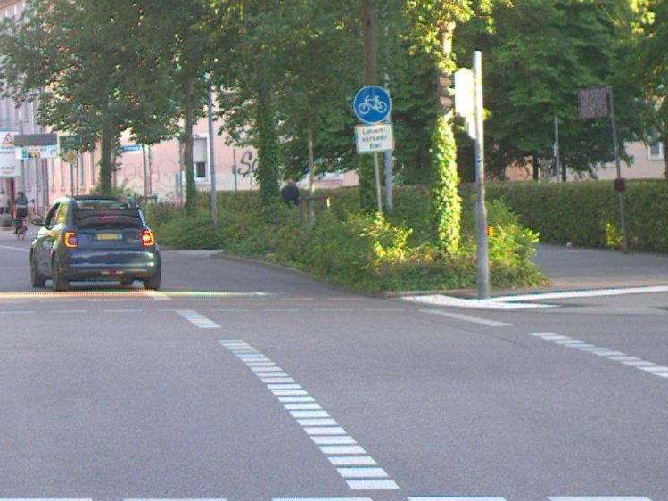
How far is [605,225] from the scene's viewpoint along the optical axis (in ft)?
201

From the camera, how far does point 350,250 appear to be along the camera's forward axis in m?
51.1

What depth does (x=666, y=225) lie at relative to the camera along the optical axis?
56.0 m

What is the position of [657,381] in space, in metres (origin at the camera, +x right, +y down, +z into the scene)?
(2.51, 1.01, 24.01)

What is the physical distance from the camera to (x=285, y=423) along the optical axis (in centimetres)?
2028

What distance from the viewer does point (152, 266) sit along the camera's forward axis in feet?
155

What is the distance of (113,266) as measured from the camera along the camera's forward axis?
47.2 meters

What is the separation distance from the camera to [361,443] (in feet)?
61.4

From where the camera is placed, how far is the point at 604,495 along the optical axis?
51.6ft

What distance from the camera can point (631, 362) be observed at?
26226mm
